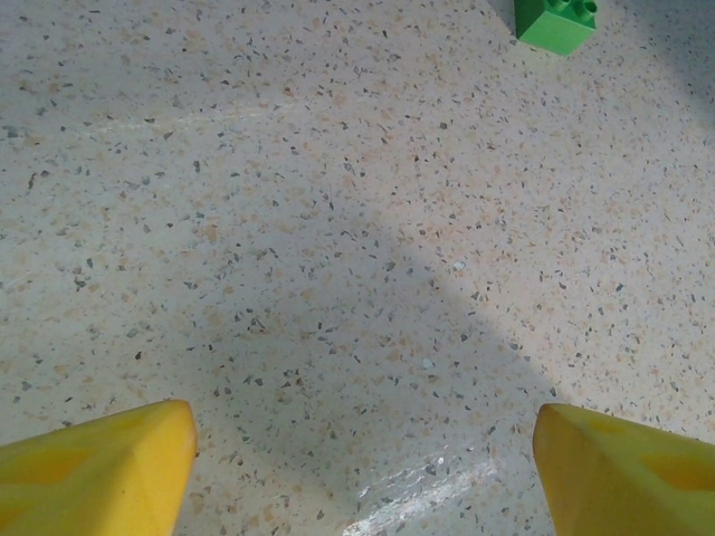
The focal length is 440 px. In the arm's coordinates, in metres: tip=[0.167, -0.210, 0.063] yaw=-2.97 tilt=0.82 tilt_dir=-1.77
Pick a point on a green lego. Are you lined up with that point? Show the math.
Green lego: at (552, 25)
Going straight down, the gripper lands at: (304, 414)
Offset right in the picture: about 0.111 m
Offset up in the picture: about 0.179 m
Picture right, in the arm's axes = (cos(yaw), sin(yaw)) = (cos(-2.97), sin(-2.97)) = (-0.985, -0.171)
Picture up, in the arm's axes = (-sin(yaw), cos(yaw)) = (0.171, -0.985)
Move = offset right * picture right + offset up * picture up = 0.111 * (-0.985, -0.171) + 0.179 * (0.171, -0.985) = (-0.079, -0.195) m
Goal = tip + move = (0.167, -0.210) + (-0.079, -0.195) = (0.088, -0.405) m
Length of the move = sqrt((-0.079)^2 + (-0.195)^2) = 0.210 m
Lined up (within 0.02 m)? 0.210 >= 0.02, so no
